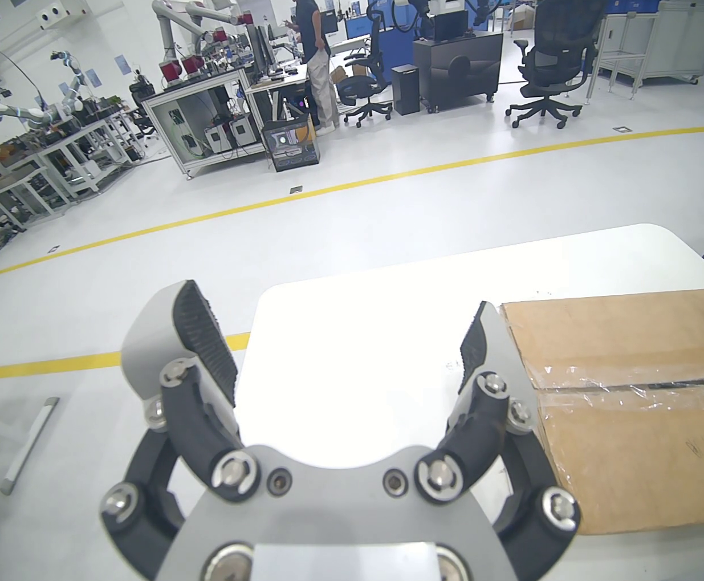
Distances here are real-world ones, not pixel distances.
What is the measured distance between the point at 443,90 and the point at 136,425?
3.96 meters

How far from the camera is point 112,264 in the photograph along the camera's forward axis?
2.14m

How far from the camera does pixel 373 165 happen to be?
2.53 m

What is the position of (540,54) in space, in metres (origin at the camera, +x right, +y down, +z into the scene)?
(1.580, -1.975, 2.152)

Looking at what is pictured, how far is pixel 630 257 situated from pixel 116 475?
181.2 cm

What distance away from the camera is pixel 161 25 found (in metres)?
2.45

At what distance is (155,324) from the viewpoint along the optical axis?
0.279ft

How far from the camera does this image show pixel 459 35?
9.194ft

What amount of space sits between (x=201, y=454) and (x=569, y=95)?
14.026 ft

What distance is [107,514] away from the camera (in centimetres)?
5.6

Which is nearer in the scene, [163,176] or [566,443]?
[566,443]

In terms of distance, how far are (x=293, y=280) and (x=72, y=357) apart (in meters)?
1.42

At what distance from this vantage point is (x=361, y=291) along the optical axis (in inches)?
25.18

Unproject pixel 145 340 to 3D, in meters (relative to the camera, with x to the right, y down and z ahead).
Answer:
(-0.066, 0.016, 0.082)

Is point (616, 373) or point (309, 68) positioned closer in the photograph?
point (616, 373)

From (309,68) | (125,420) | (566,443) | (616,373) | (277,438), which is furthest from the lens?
(309,68)

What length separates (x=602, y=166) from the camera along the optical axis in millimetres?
1899

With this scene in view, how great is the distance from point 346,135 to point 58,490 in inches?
145.64

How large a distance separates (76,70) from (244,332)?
5.32 m

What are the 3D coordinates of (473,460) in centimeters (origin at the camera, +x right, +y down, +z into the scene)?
(2.9, 4.1, 6.4)

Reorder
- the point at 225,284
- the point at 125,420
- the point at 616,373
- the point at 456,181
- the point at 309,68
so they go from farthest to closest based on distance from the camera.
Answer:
the point at 309,68
the point at 456,181
the point at 225,284
the point at 125,420
the point at 616,373

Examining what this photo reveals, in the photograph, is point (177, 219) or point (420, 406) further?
point (177, 219)

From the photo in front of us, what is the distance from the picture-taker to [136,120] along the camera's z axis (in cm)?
434.0
